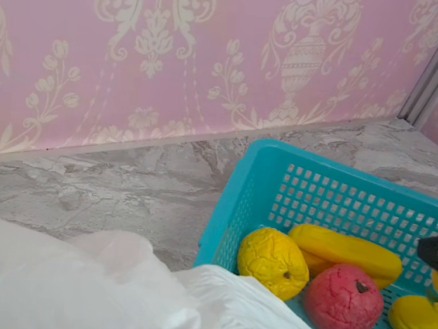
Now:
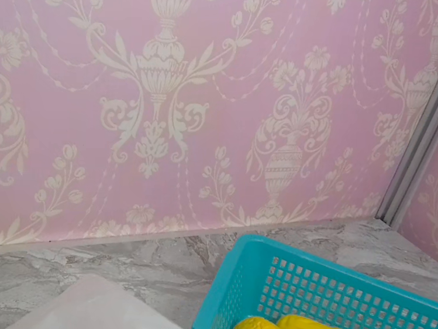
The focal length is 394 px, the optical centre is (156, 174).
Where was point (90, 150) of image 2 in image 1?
[84, 46]
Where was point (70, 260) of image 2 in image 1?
[69, 169]
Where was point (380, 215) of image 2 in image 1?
[404, 114]
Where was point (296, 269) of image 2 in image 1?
[313, 176]
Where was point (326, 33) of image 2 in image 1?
out of view
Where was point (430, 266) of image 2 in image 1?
out of view
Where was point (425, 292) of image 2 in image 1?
out of view
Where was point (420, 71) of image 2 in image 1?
out of view
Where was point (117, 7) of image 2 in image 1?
out of view
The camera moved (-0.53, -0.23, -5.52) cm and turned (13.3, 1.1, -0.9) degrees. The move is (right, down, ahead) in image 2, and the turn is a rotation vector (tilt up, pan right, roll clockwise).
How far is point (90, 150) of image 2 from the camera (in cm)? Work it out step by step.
Match in image 1: (84, 46)
Lens distortion: small, but non-square pixels can throw off triangulation
Estimated depth ≈ 62.5 cm
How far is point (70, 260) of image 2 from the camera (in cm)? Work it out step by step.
Match in image 1: (69, 169)
Lens distortion: small, but non-square pixels can throw off triangulation
Estimated depth ≈ 61.5 cm
